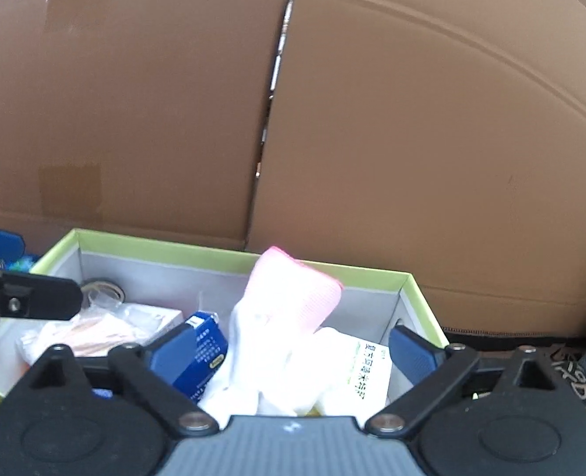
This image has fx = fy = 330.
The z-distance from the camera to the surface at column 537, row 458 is four centimetres.
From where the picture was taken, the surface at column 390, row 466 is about five centimetres away.
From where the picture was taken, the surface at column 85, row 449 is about four centimetres away.
